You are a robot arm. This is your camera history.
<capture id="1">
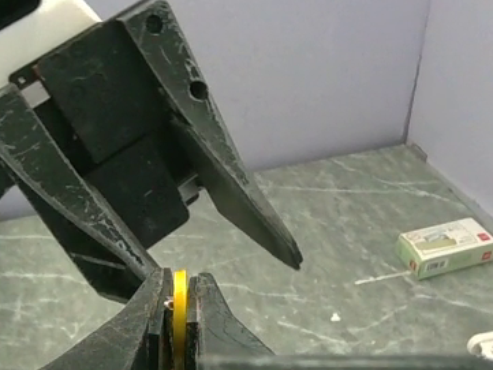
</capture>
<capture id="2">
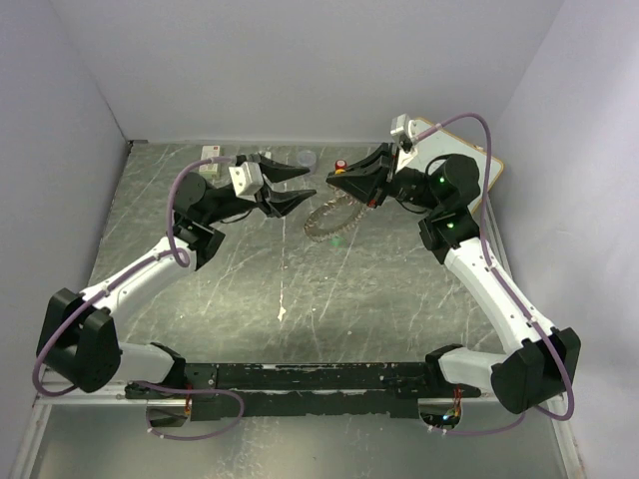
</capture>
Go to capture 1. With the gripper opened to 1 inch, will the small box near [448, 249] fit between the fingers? no
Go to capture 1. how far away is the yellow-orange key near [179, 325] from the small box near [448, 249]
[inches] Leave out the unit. 25.9
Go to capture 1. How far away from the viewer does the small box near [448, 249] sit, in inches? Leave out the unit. 26.7
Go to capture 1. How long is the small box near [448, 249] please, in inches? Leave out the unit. 4.7
